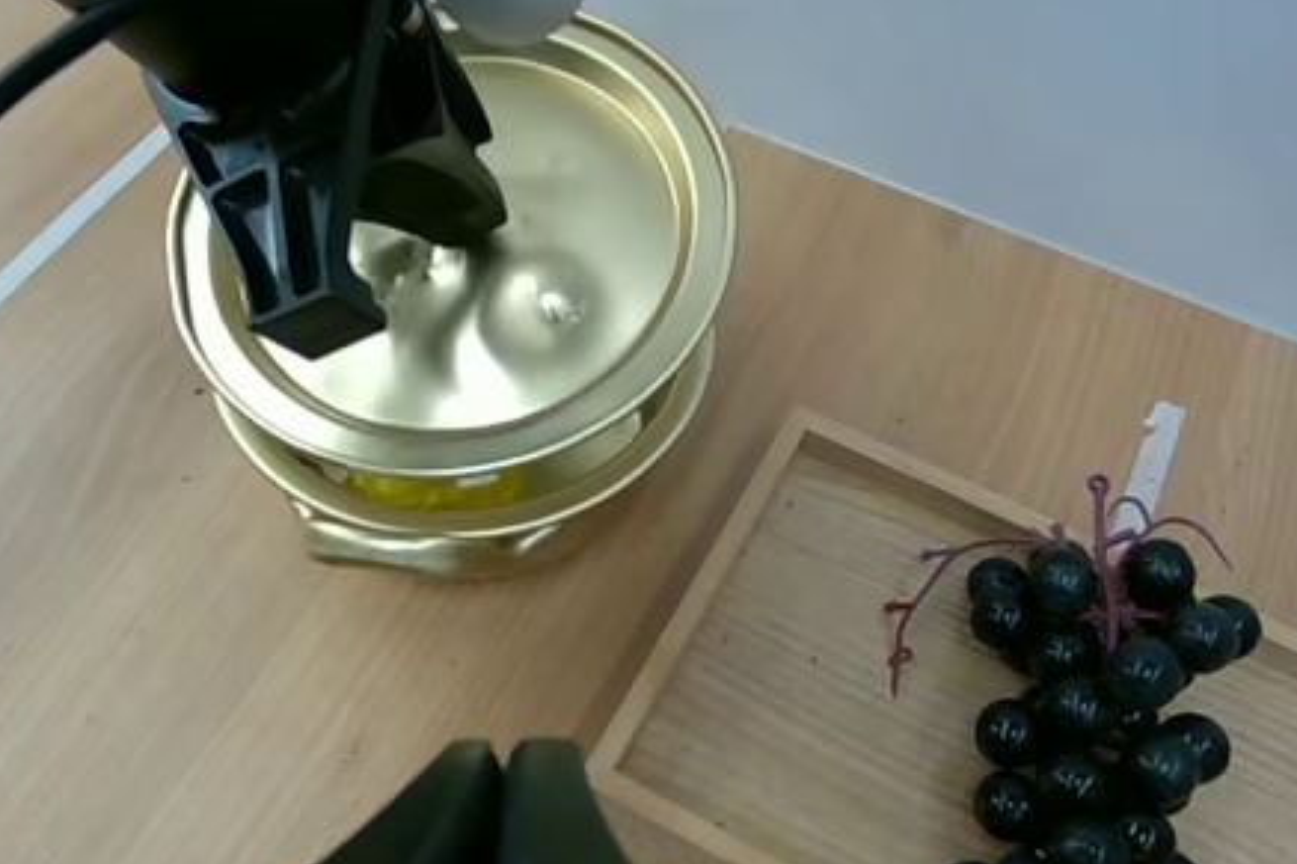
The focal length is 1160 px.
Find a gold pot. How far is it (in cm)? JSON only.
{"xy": [464, 443], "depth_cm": 31.8}
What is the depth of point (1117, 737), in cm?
33.4
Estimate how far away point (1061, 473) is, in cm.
44.0
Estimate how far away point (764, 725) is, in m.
0.376
